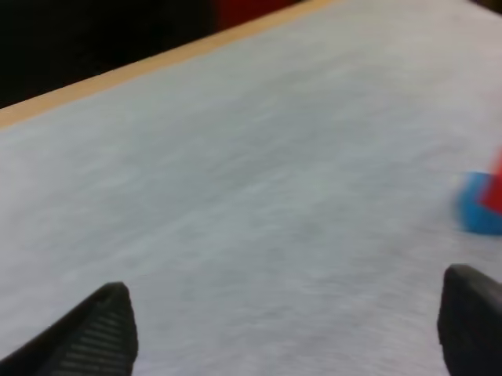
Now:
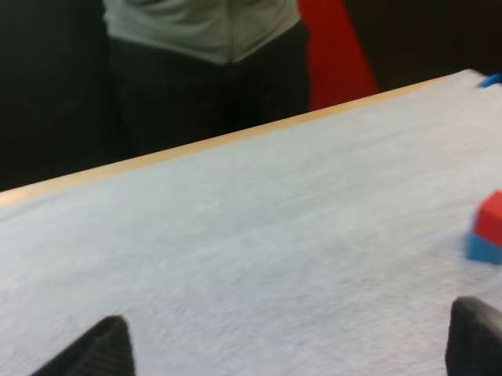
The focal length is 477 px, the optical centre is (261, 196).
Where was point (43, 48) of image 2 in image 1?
out of view
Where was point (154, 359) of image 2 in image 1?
out of view
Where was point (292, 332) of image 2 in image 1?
out of view
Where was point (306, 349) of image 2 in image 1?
out of view
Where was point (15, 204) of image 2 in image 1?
out of view
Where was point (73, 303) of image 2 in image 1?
out of view
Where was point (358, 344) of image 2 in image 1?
out of view
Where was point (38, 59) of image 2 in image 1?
out of view
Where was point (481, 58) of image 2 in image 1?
out of view
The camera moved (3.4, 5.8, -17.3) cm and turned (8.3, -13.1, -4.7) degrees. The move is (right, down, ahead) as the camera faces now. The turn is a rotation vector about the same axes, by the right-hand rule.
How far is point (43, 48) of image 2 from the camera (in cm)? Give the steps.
In image 1: out of view, so can't triangulate
Estimated depth ≈ 80.9 cm
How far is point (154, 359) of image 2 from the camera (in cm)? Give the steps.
In image 1: out of view, so can't triangulate
Estimated depth ≈ 38.0 cm
